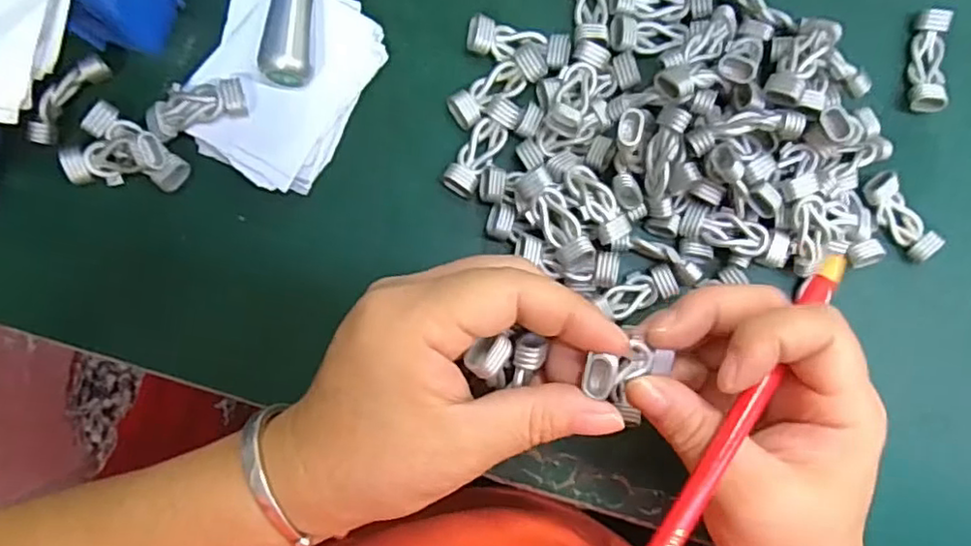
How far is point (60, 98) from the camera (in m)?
0.265
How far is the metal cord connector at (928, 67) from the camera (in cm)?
29.4
